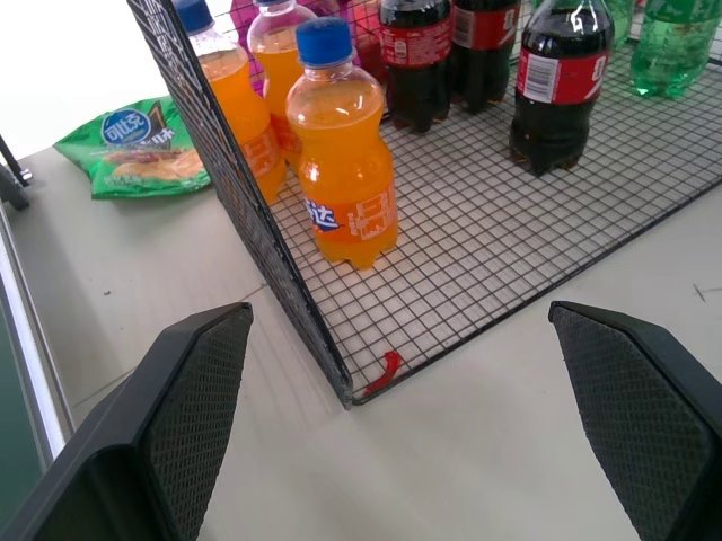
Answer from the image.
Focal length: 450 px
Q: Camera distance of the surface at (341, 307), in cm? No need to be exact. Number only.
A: 30
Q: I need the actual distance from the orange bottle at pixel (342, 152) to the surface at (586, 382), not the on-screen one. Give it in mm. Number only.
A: 196
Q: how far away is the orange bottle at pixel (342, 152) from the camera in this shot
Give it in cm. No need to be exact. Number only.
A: 25
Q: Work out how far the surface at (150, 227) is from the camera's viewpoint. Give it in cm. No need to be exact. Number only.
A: 40
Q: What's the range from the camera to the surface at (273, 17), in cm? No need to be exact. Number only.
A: 31
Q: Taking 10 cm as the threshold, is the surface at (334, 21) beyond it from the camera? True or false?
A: true
